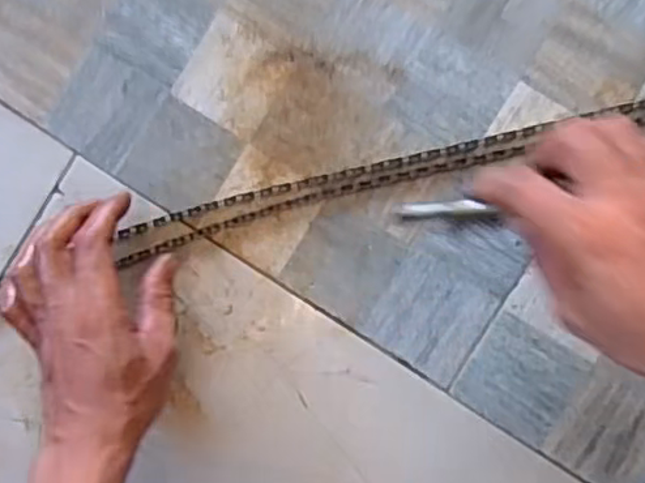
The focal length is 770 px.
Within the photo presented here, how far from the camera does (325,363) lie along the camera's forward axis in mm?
528

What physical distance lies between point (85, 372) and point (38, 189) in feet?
0.486

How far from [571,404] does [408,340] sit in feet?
0.370

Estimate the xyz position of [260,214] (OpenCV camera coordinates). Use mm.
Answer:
(-42, -18, 520)

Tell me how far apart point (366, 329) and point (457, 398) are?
75mm

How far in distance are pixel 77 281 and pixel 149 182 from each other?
0.096 meters

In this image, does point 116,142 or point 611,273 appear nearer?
point 611,273

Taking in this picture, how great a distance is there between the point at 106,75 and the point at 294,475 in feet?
0.985

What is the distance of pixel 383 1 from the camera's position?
51.0 cm

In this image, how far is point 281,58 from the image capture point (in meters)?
0.515

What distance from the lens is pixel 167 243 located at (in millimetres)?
522

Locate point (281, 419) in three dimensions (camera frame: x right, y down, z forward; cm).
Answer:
(-2.8, 12.0, 53.1)

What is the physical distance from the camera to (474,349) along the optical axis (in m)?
0.522

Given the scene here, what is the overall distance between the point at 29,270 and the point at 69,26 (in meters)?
0.173

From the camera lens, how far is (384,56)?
512 mm

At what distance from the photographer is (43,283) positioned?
0.460 meters

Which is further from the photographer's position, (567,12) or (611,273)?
(567,12)

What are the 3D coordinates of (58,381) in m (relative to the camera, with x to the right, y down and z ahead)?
(-0.156, 0.082, 0.457)

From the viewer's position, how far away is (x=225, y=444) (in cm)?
53.1

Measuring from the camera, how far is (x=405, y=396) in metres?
0.525

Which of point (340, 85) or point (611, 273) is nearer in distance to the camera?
point (611, 273)
